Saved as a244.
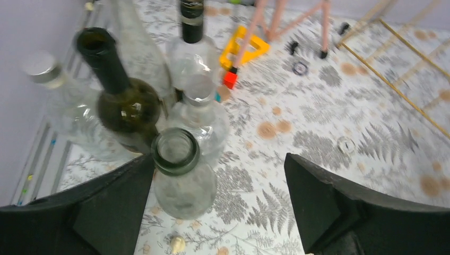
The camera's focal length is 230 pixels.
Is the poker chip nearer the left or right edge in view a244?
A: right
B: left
A
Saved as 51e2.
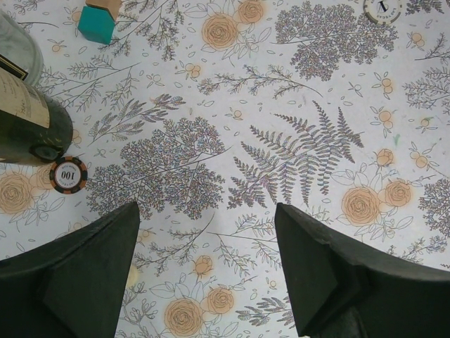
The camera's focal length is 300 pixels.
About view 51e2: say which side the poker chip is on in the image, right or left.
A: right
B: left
B
